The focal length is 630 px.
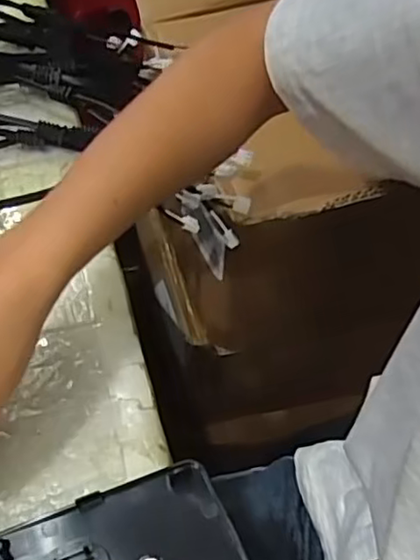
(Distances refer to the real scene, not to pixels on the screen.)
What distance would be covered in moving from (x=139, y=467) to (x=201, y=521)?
50mm

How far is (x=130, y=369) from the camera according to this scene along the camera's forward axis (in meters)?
0.39

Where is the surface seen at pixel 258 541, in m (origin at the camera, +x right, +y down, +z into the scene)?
(0.037, 0.209, 0.491)

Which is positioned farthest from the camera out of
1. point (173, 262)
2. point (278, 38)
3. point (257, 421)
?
point (257, 421)

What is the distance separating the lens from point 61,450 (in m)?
0.35

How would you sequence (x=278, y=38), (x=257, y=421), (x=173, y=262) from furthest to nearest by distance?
1. (x=257, y=421)
2. (x=173, y=262)
3. (x=278, y=38)

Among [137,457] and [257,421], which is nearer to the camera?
[137,457]

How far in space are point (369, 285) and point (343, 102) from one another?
43.2 cm

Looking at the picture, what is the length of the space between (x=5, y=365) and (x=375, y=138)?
0.23 m

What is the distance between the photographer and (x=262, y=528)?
1.644 ft

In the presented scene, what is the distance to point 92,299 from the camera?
16.23 inches

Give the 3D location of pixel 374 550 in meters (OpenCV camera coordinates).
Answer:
(0.103, 0.173, 0.401)

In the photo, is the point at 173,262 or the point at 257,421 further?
the point at 257,421

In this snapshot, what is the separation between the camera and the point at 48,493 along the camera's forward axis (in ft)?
1.09

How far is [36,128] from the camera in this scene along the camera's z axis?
0.49 metres

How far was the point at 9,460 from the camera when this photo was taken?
343mm

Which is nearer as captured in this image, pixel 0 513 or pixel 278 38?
pixel 0 513

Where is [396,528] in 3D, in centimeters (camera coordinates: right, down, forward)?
(9.2, 12.6, 31.8)

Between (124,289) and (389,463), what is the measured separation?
0.20m

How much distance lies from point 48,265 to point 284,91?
0.18 m

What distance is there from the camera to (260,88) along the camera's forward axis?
1.298ft

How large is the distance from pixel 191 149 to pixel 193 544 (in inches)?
8.49

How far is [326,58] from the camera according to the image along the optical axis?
352mm
